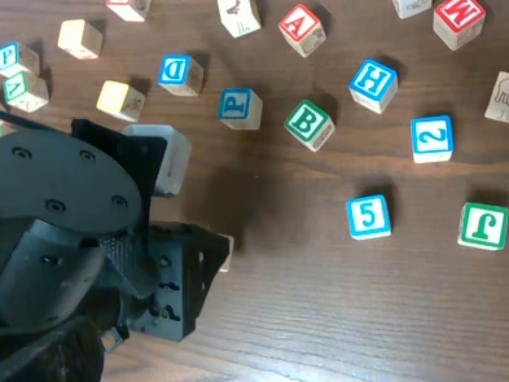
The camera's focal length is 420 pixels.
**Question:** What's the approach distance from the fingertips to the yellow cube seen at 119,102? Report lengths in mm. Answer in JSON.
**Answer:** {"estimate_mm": 339}

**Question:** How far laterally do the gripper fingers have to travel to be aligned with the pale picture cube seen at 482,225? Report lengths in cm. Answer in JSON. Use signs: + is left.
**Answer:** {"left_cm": -13.3}

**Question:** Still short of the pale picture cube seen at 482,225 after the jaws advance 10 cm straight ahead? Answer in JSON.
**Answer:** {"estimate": true}

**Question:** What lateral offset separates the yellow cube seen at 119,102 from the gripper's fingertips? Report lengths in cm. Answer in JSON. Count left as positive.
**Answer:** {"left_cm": 18.1}

